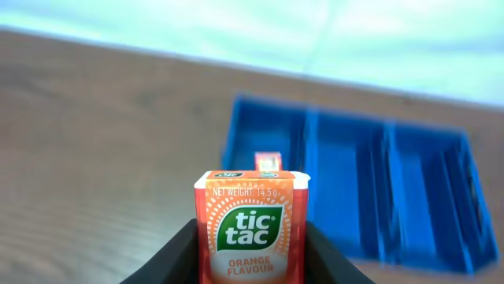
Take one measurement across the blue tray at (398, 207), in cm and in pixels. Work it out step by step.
True size ≈ 17.0 cm
Edges: (352, 257), (375, 120)
Size in the image = sqrt((375 - 352)^2 + (257 - 120)^2) = 139 px
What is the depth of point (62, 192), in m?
0.333
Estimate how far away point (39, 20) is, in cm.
43.0
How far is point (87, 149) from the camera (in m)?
0.361
